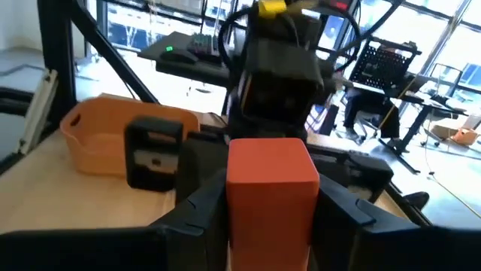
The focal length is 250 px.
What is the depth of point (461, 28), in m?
3.324
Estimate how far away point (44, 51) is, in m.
0.418
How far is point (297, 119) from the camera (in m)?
0.168
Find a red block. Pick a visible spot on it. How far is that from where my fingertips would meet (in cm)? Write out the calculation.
Where the fingertips would meet: pixel (270, 178), depth ≈ 10.9 cm
Red block: pixel (272, 191), depth ≈ 7.7 cm
Forward = object depth − fingertip depth = 7.7 − 10.9 = -3.2 cm
Right of the fingertips ≈ -0.2 cm
Down from the fingertips ≈ -0.1 cm
Total distance = √(forward² + right² + down²) = √((-3.2)² + (-0.2)² + (-0.1)²) = 3.2 cm
